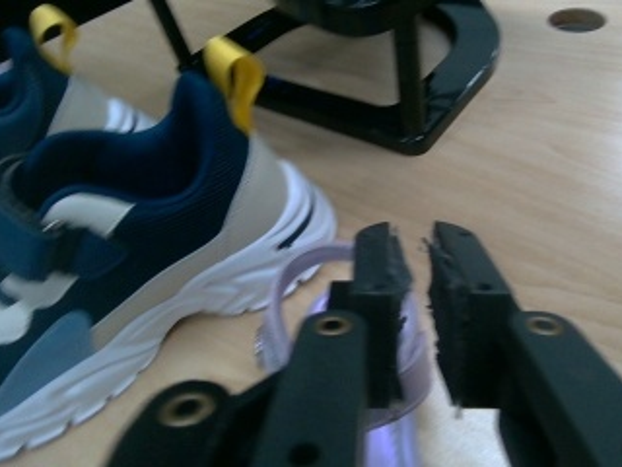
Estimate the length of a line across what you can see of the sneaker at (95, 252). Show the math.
Physical size ≈ 10.4 cm
Edges: (31, 151), (157, 348)
Size in the image = √((157 - 31)² + (348 - 151)²) = 234 px
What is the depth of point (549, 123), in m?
0.293
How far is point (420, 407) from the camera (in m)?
0.182
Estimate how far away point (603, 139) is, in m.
0.276
